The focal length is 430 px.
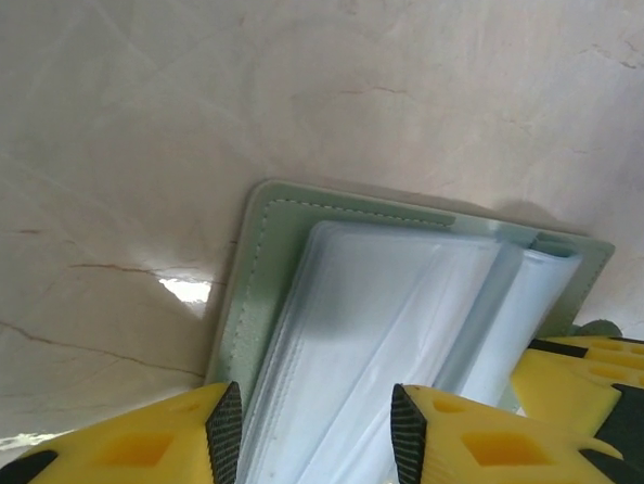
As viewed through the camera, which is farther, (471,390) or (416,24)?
(471,390)

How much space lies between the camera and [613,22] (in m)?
0.117

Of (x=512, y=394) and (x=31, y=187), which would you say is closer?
(x=31, y=187)

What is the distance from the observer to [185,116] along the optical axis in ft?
0.230

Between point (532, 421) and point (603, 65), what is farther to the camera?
point (603, 65)

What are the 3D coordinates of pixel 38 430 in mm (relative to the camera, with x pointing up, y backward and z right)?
(-37, -81, -56)

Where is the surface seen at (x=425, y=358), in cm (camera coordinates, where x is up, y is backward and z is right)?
(-3.8, -13.9, 3.4)

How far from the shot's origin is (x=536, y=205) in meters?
0.138

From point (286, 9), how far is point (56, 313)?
0.066 m

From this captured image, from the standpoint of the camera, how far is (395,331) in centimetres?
12.3

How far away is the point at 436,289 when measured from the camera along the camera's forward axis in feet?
0.410

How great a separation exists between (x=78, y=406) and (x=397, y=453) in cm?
6.6

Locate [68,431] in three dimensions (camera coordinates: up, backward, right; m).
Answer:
(-0.039, -0.085, -0.052)

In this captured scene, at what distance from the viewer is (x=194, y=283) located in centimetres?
8.5

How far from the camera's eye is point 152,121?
0.068m

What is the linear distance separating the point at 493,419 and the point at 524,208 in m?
0.084

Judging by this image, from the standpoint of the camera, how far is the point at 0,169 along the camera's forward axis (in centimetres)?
6.0

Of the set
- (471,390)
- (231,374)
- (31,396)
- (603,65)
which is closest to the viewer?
(31,396)

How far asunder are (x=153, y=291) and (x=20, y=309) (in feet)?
0.071

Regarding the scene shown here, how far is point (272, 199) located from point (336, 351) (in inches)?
1.92

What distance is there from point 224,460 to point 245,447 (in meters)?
0.039

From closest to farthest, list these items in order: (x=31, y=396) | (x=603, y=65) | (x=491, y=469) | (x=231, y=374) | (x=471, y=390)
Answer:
(x=491, y=469), (x=31, y=396), (x=231, y=374), (x=603, y=65), (x=471, y=390)

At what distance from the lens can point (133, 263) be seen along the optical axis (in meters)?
0.077
